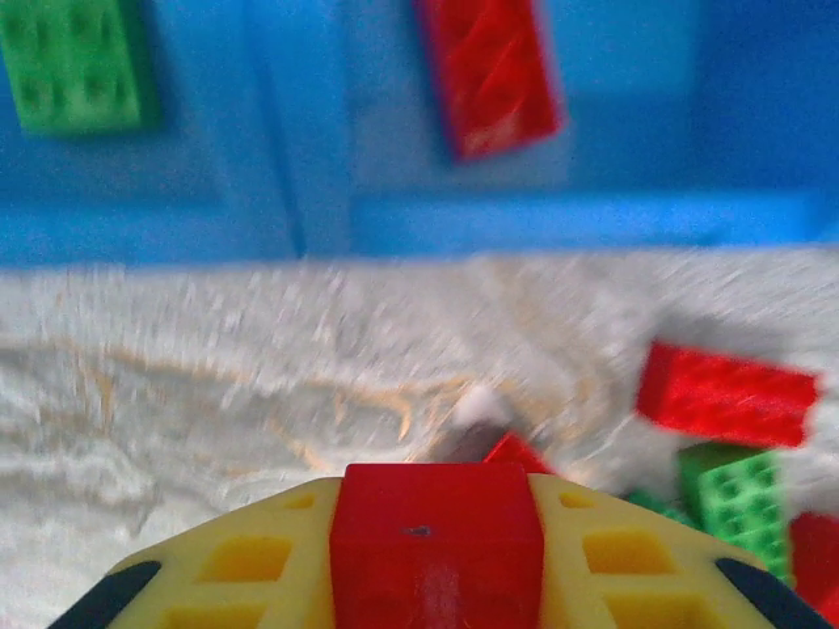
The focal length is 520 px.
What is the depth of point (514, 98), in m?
0.157
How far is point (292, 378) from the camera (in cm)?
18.5
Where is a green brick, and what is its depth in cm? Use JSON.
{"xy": [74, 53], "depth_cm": 14.0}
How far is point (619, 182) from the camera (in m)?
0.189
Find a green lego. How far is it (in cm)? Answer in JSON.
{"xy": [729, 481], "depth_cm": 19.7}
